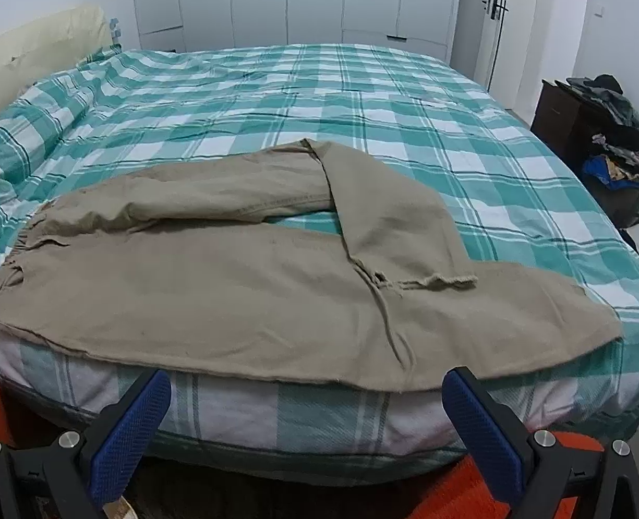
[request] Which one is less deep in the scene, pixel [405, 21] or pixel [509, 241]?
[reply] Pixel [509, 241].
[request] Is pixel [52, 176] located more distant from the camera compared to pixel [123, 214]?
[reply] Yep.
[request] Depth to pixel [378, 175], please. In centimetres, please.
[reply] 49.8 cm.
[request] How much distance separates the camera from pixel [326, 215], in centimetres?
[reply] 46.6 cm.
[request] Taking depth into account, what's the distance between pixel [509, 241] and pixel [378, 175], in centimetres?
[reply] 23.6 cm.
[request] What's the camera's distance to pixel [547, 343], in centimetres?
[reply] 27.7 cm.
[request] Estimate the distance that separates pixel [123, 214] and pixel [405, 21]. In centimetres, please.
[reply] 237.9 cm.
